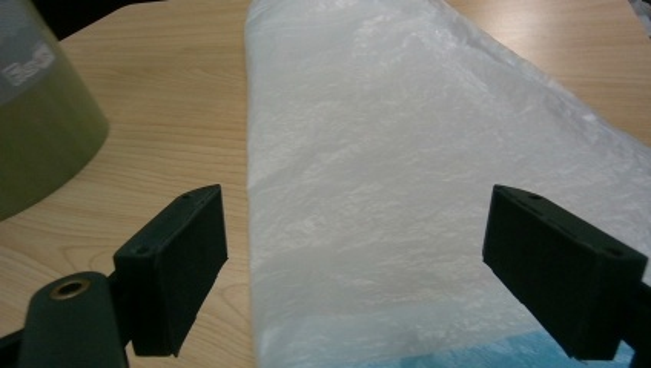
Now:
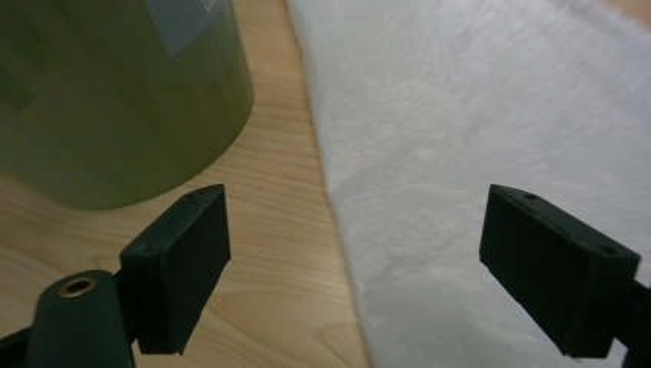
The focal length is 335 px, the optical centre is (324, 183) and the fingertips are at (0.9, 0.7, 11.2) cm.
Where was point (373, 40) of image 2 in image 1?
[305, 74]
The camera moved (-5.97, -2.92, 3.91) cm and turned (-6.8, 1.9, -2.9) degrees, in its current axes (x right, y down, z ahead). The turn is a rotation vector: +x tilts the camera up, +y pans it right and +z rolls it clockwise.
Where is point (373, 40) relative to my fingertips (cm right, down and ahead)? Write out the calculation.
Match in image 1: (305, 74)
Lens distortion: small
Without the rotation = (305, 74) rotated by (6.8, -1.9, 2.9) degrees = (300, 27)
Parallax in x = 300 - 373 = -73 px
Pixels from centre = 300 - 324 = -24 px
Depth = (focal length * move right - pixels from centre * move ahead) / parallax = (335 * (-5.97) - (-24) * 3.91) / (-73) = (-1999.95 - (-93.84)) / (-73) = -1906.11 / (-73) = 26.1 cm
Right of the camera = (x - centre x) * depth / focal length = (373 - 324) * 26.1 / 335 = 3.8 cm
Down from the camera = (y - centre y) * depth / focal length = (40 - 183) * 26.1 / 335 = -11.1 cm
Offset = (right, down, depth) - fingertips = (3.8, -11.1, 26.1) - (0.9, 0.7, 11.2) = (2.9, -11.8, 14.9) cm
Is that point where the fingertips would close? no
